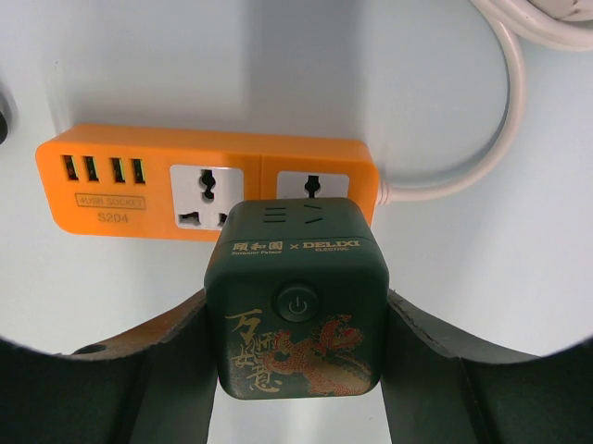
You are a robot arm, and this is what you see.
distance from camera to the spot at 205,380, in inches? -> 4.2 in
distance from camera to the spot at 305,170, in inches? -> 6.5 in
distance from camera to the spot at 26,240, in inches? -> 8.4 in
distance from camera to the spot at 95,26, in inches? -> 6.1 in
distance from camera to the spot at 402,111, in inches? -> 6.9 in
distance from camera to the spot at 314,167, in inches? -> 6.5 in
